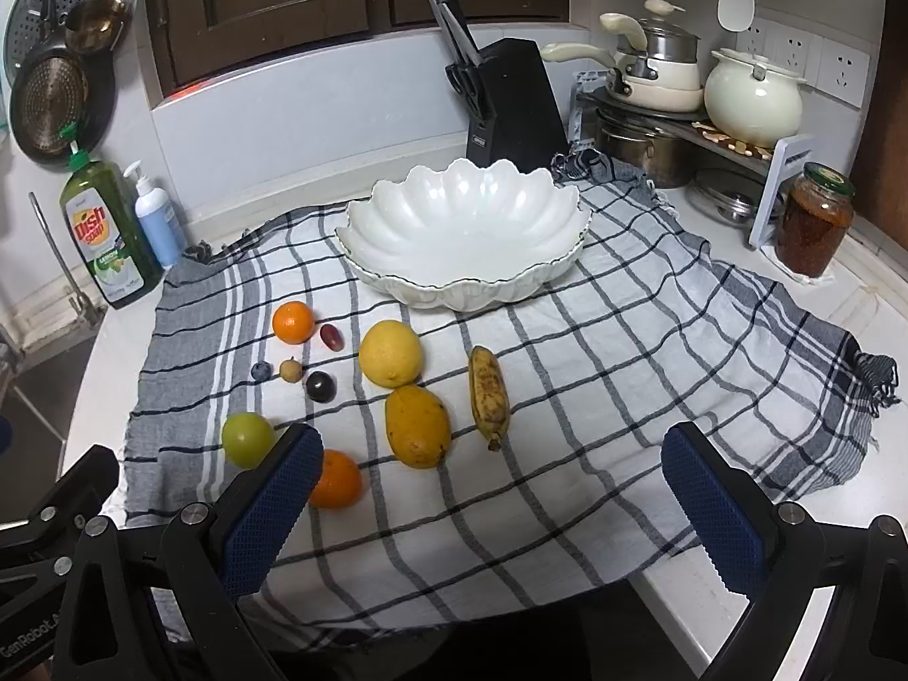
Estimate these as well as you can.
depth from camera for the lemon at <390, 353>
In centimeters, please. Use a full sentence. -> The estimated depth of the lemon at <390, 353> from the camera is 33 centimeters.
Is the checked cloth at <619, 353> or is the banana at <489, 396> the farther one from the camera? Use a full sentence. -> Of the checked cloth at <619, 353> and the banana at <489, 396>, the one farther from the camera is the checked cloth.
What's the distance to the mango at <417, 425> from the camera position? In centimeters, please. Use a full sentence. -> The mango at <417, 425> sits 29 centimeters from the camera.
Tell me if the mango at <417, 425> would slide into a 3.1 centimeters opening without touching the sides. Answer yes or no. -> no
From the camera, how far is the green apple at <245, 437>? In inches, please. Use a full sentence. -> The green apple at <245, 437> is at a depth of 10 inches.
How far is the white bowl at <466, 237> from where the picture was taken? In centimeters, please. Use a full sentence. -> Relative to the camera, the white bowl at <466, 237> sits at a depth of 53 centimeters.
